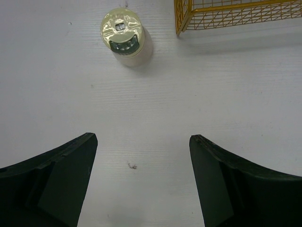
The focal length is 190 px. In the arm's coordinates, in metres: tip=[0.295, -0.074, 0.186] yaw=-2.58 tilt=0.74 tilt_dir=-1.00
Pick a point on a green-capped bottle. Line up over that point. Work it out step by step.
Green-capped bottle: at (121, 30)
Spot straight below the gripper: (147, 111)
Offset right in the picture: about -0.024 m
Offset up in the picture: about 0.100 m
Picture right, in the arm's axes = (cos(yaw), sin(yaw)) = (cos(-2.58), sin(-2.58)) = (-0.846, -0.533)
Picture up, in the arm's axes = (-sin(yaw), cos(yaw)) = (0.533, -0.846)
Move = offset right * picture right + offset up * picture up = -0.024 * (-0.846, -0.533) + 0.100 * (0.533, -0.846) = (0.074, -0.072) m
New position = tip + move = (0.295, -0.074) + (0.074, -0.072) = (0.369, -0.146) m
Length of the move = sqrt(0.074^2 + (-0.072)^2) = 0.103 m
Already lined up (within 0.02 m)? 0.103 >= 0.02, so no
